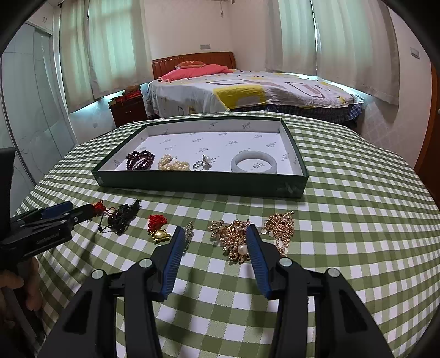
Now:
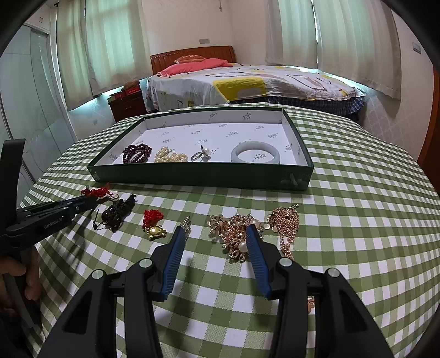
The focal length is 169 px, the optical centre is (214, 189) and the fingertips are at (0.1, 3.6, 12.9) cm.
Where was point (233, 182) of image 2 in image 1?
[232, 190]
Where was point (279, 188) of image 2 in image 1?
[275, 195]
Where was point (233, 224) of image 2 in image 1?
[233, 229]
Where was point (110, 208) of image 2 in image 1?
[116, 212]
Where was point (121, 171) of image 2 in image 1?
[125, 177]
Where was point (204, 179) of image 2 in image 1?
[205, 186]
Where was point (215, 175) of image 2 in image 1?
[216, 183]
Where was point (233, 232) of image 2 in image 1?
[232, 236]
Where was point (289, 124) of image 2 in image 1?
[286, 133]
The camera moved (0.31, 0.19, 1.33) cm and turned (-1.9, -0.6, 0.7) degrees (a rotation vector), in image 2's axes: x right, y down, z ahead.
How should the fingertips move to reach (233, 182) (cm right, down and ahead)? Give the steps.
Match in image 1: (232, 190)
Lens distortion: small
Without the rotation = (232, 190) rotated by (1.9, 0.6, -0.7) degrees = (234, 184)
Parallax in y = 184 − 182 = 2 px, too small to triangulate
Depth by eye ≈ 18.8 cm
Right of the camera = (x − centre x) × depth ÷ focal length = (233 − 214) × 18.8 ÷ 169 = 2.1 cm
Down from the camera = (y − centre y) × depth ÷ focal length = (182 − 189) × 18.8 ÷ 169 = -0.8 cm
From the fingertips = (right, down, depth) − fingertips = (2.1, -0.8, 18.8) − (0.1, 3.6, 12.9) = (2.0, -4.4, 5.9) cm
Between the fingers? no
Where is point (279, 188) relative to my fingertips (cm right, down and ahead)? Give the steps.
Match in image 1: (275, 195)
Lens distortion: small
Without the rotation = (275, 195) rotated by (1.9, 0.6, -0.7) degrees = (277, 189)
Parallax in x = 277 − 279 = -2 px, too small to triangulate
Depth by eye ≈ 18.0 cm
Right of the camera ≈ 7.3 cm
Down from the camera ≈ -0.1 cm
From the fingertips = (right, down, depth) − fingertips = (7.3, -0.1, 18.0) − (0.1, 3.6, 12.9) = (7.2, -3.7, 5.1) cm
Between the fingers? no
